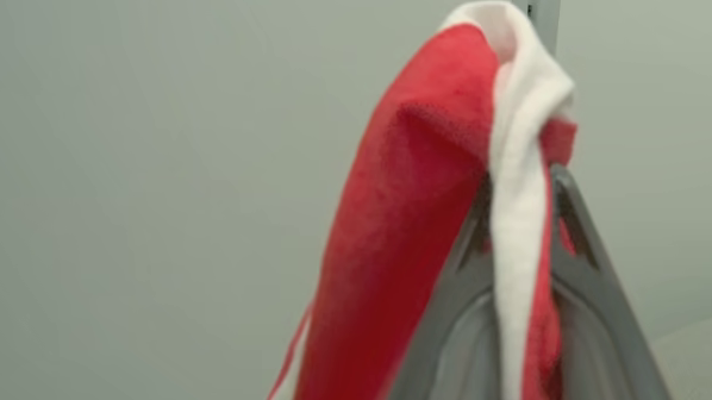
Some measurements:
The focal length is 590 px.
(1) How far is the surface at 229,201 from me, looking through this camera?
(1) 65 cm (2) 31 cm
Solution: 1
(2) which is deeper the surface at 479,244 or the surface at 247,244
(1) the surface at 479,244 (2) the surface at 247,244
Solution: 2
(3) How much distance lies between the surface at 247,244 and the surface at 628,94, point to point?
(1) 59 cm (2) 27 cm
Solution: 1
